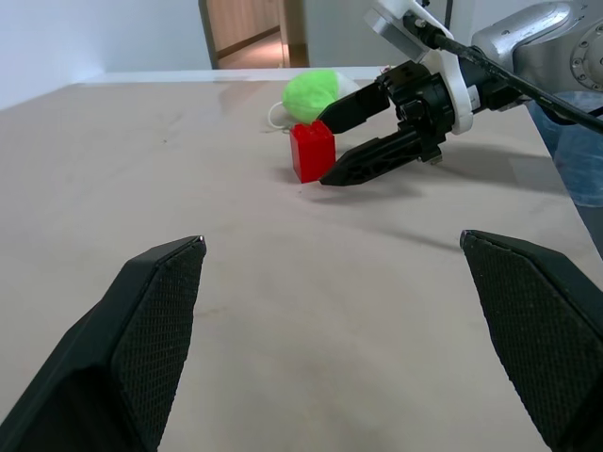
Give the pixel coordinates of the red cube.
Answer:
[313,152]

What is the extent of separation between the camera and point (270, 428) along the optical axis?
0.143 meters

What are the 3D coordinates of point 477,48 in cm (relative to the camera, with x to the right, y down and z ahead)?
(12.1, -12.2, 25.4)

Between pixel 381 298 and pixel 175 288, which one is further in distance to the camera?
pixel 381 298

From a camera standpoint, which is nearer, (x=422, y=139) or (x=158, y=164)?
(x=422, y=139)

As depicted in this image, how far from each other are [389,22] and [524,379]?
234mm

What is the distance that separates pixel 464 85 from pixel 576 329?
0.223 metres

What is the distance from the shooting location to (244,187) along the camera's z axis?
1.000ft

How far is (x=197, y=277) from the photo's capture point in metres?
0.096

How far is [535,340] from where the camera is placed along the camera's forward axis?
2.78 inches

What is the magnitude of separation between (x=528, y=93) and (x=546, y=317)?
0.185 metres

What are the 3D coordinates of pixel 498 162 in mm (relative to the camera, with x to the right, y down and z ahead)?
(163, -53, 305)

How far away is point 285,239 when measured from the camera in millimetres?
243

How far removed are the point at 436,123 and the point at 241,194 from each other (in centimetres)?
15.3

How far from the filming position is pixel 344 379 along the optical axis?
6.21 inches

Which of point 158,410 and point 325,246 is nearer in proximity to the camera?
point 158,410

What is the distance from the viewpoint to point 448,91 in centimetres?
24.7

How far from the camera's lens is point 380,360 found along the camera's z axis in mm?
163
